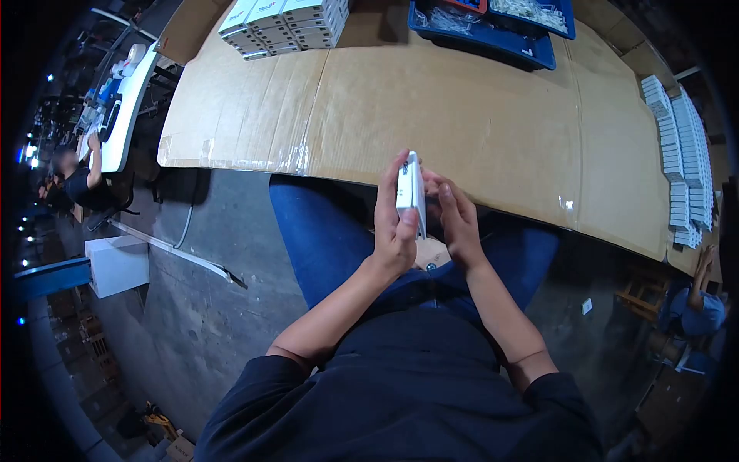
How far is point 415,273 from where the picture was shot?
50.2cm

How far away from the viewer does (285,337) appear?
35.8cm

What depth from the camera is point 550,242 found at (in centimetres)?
44.1

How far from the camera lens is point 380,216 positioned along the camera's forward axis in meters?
0.302

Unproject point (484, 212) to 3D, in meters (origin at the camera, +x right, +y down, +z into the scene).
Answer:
(0.334, -0.076, 0.672)

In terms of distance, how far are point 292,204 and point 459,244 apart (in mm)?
371

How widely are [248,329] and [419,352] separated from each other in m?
1.431

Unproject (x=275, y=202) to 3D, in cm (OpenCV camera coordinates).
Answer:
(-25.1, -8.8, 55.1)

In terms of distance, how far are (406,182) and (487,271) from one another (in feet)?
0.649

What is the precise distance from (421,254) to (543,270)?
1.022 ft

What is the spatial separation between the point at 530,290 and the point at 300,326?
1.609 ft

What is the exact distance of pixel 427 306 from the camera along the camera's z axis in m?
0.398

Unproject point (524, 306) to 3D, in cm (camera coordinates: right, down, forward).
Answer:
(34.6, 16.2, 45.7)

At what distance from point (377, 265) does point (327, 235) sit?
0.189 metres

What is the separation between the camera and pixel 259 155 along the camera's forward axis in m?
0.452

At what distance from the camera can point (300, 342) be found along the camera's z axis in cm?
34.6

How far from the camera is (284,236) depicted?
536mm

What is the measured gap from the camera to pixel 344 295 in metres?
0.353
